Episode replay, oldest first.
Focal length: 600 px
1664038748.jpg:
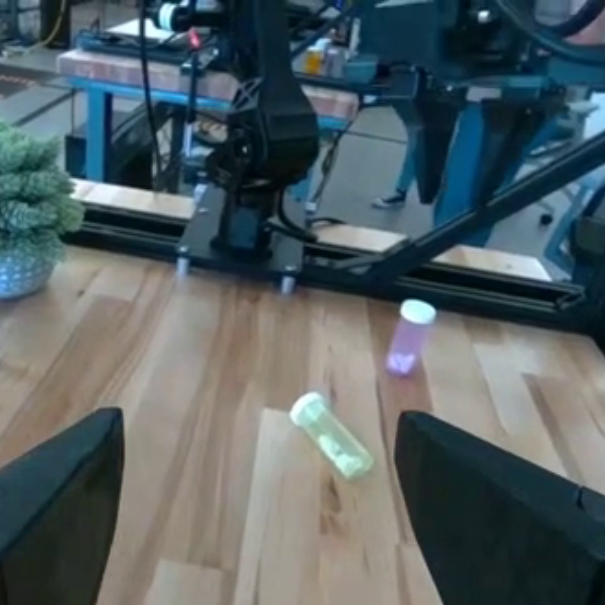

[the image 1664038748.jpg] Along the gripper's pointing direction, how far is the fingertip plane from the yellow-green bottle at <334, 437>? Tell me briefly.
Around 0.27 metres forward.
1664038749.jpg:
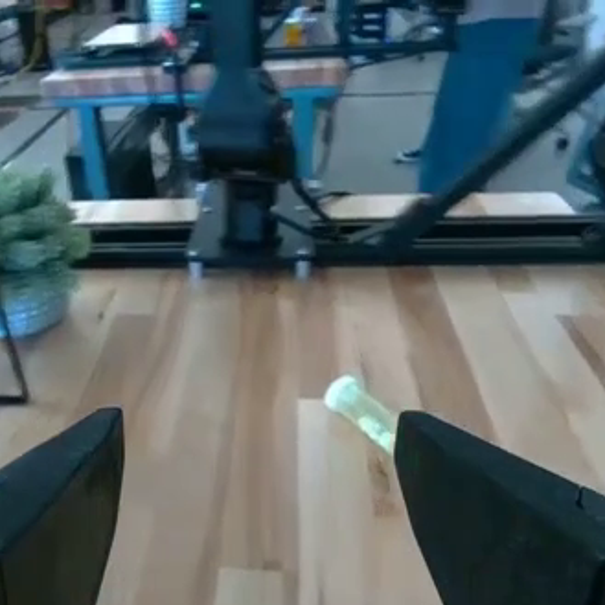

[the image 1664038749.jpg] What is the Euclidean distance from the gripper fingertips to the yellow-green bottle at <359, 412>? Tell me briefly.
About 0.32 metres straight-line.
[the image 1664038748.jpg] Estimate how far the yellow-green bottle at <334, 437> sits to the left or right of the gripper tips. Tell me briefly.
Roughly 0.07 metres to the right for the yellow-green bottle at <334, 437>.
